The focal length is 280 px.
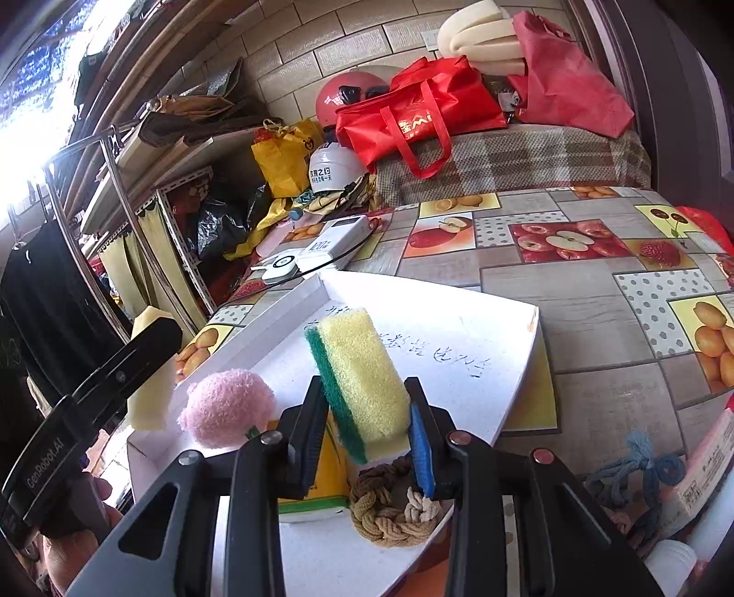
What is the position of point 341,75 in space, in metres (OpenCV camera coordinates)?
(-0.067, -0.705, 0.630)

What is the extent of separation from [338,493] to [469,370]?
12.9 cm

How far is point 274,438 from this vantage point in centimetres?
7.8

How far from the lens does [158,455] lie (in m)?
0.207

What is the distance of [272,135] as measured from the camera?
75.4cm

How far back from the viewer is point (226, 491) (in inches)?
2.55

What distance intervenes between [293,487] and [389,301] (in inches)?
8.61

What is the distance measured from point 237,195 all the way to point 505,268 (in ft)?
3.361

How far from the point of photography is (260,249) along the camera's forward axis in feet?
3.098

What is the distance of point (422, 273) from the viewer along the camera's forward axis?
1.115 ft

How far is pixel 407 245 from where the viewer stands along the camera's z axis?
417 mm

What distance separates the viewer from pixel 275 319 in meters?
0.304

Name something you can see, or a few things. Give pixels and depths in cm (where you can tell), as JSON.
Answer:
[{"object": "fruit-print tablecloth", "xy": [596, 275], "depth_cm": 22.7}, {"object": "white tray", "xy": [463, 321], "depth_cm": 22.0}, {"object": "braided rope knot", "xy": [390, 514]}, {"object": "yellow-and-green scouring sponge", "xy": [360, 381], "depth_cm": 10.5}, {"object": "blue rope toy", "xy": [651, 485]}]

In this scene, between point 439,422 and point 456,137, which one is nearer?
point 439,422

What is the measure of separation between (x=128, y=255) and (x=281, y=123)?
0.988 meters

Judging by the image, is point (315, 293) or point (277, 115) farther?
point (277, 115)

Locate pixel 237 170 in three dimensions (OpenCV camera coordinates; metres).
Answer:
(-0.542, -0.601, 1.019)

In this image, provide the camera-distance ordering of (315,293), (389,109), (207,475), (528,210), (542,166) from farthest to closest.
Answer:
(389,109) → (542,166) → (528,210) → (315,293) → (207,475)
